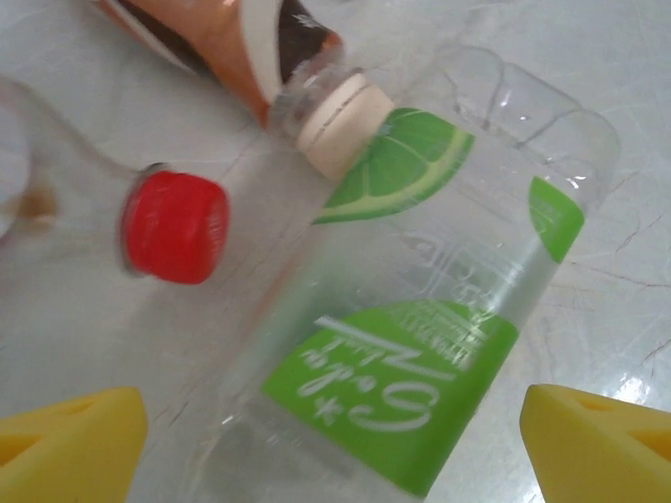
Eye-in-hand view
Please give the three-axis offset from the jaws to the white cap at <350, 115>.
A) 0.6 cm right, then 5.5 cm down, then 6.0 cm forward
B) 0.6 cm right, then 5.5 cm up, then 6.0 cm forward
B
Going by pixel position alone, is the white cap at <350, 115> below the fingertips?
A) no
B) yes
A
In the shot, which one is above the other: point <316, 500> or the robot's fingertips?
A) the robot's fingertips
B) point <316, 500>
A
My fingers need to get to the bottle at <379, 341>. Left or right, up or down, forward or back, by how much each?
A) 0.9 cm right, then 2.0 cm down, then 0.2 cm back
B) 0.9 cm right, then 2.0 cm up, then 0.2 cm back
B
